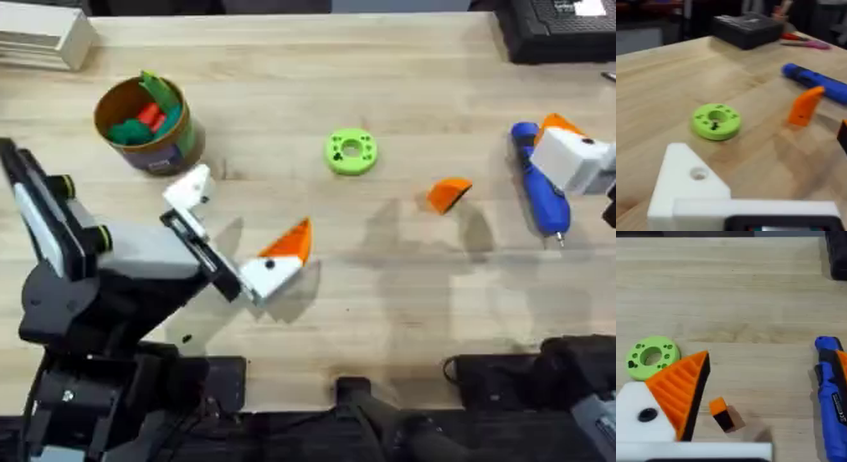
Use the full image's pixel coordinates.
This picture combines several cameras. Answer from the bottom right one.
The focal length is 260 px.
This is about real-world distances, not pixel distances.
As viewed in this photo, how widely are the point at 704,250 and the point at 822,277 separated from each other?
287 mm

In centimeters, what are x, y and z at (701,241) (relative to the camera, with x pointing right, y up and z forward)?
(-7.3, 26.0, 65.5)

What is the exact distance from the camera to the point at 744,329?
1.631 ft

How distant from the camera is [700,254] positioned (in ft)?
2.058

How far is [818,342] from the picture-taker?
16.81 inches

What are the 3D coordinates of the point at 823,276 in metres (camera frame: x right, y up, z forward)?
(0.196, 0.151, 0.538)

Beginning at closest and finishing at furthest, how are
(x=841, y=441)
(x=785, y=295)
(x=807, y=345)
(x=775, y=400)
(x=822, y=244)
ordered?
(x=841, y=441) < (x=775, y=400) < (x=807, y=345) < (x=785, y=295) < (x=822, y=244)

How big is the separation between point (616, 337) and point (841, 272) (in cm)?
46.1

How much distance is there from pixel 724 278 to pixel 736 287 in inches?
1.55

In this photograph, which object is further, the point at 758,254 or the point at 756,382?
the point at 758,254

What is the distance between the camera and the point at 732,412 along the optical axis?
41.7cm

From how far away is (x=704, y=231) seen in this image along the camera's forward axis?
209.6 cm

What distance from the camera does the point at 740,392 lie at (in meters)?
0.433

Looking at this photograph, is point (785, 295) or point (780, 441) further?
point (785, 295)

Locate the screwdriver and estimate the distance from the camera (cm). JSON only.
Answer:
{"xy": [831, 398], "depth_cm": 36.1}

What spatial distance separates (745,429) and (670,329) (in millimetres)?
242

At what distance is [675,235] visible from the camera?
211.6cm

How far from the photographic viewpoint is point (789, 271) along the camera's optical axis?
55.9 centimetres
